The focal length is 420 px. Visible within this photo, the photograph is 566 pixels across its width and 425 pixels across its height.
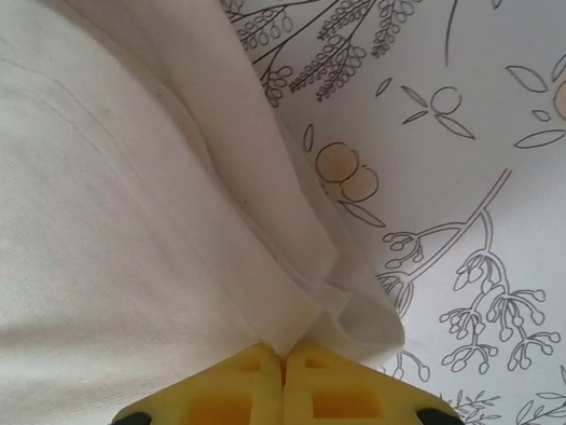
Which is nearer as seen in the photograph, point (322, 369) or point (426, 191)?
point (322, 369)

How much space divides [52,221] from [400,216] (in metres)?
0.092

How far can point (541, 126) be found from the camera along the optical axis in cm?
9.8

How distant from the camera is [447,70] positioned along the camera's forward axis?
96 millimetres

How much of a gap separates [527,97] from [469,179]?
2.2 cm

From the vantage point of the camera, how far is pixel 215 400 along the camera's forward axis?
0.235 ft

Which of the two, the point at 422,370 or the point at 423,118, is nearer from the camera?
the point at 423,118

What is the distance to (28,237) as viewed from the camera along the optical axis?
11.3 centimetres

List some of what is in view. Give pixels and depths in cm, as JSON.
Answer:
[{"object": "cream shirt", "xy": [92, 214], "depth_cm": 10.9}]

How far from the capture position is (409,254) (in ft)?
0.364

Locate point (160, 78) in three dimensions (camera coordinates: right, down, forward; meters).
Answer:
(-0.030, -0.032, 0.100)

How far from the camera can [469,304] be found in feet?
0.373

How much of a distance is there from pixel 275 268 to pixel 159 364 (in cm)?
4.7

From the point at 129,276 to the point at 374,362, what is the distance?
0.071m

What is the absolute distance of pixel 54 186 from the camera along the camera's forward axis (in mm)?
108

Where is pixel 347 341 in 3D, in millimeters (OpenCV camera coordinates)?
(16, 33, 108)

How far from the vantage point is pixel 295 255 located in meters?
0.106

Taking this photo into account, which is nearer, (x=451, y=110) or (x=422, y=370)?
(x=451, y=110)
